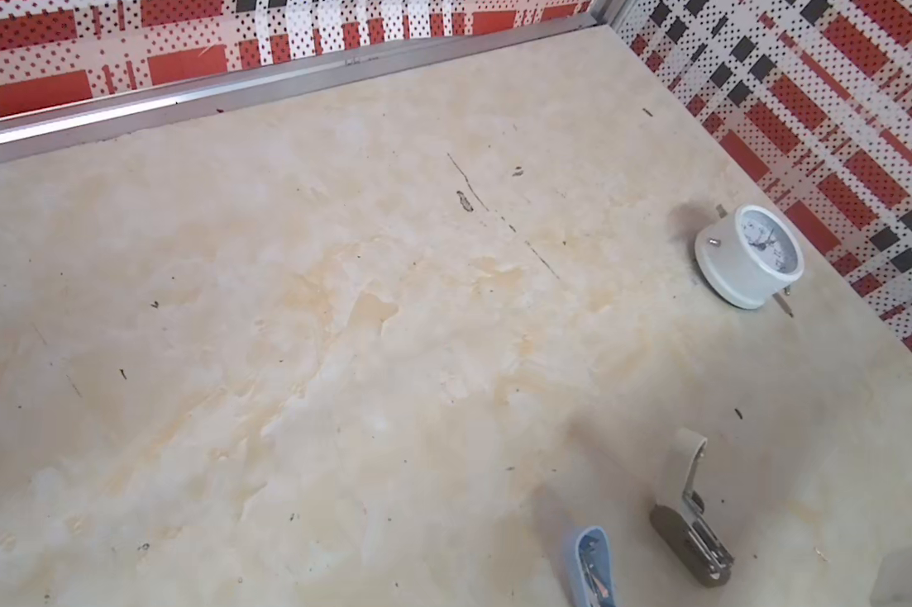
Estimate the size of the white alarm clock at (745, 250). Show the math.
Actual size ≈ 7.9 cm
Edges: (722, 217), (775, 292)
Size in pixels = √((775 - 722)² + (292 - 217)²) = 92 px
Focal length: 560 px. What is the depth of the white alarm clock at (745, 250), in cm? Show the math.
Distance = focal length · actual size / size in pixels = 560 · 7.9 / 92 = 48.1 cm
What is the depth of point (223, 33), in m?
0.475
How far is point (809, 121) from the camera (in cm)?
64.1
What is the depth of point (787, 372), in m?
0.513
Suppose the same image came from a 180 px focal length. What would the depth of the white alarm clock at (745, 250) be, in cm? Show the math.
Distance = focal length · actual size / size in pixels = 180 · 7.9 / 92 = 15.5 cm
